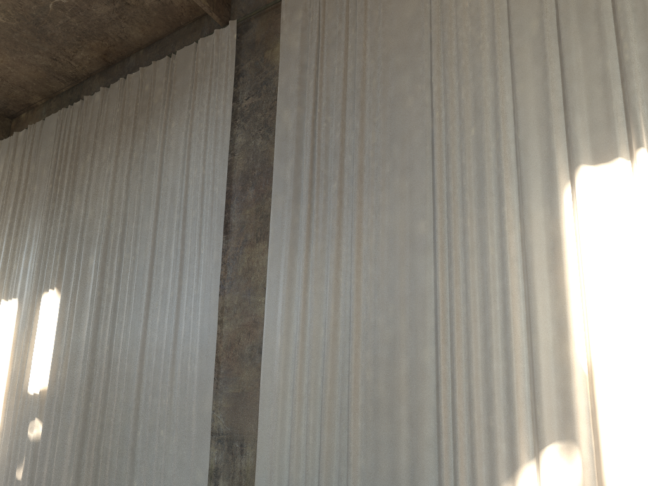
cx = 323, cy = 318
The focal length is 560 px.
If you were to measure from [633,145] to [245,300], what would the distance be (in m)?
5.32

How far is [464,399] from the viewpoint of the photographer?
240 inches

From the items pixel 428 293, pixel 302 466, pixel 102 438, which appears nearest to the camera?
pixel 428 293

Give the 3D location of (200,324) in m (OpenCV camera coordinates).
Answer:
(-1.89, 0.10, 8.50)

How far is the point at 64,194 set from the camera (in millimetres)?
11447

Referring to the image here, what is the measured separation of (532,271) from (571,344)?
871mm

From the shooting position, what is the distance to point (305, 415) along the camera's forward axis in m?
7.17

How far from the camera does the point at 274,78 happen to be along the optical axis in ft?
29.6

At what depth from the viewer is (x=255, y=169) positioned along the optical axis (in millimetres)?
8816

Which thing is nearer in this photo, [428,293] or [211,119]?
[428,293]

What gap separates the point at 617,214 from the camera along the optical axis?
18.4 feet

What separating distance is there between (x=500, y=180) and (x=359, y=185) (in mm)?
1892

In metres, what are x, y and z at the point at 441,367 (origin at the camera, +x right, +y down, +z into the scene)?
(1.31, 0.55, 6.22)

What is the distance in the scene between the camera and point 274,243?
316 inches

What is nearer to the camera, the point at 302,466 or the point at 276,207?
the point at 302,466

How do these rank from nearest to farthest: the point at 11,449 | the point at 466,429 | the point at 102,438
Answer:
the point at 466,429 → the point at 102,438 → the point at 11,449

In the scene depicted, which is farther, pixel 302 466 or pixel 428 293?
pixel 302 466

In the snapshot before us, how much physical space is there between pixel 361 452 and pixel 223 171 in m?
5.07

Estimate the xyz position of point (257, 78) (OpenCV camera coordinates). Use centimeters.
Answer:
(-110, -398, 925)

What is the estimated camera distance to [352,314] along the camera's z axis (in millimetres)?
7003

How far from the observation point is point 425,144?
700cm

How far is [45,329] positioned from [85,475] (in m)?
3.20

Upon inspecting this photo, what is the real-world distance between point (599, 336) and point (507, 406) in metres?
1.14
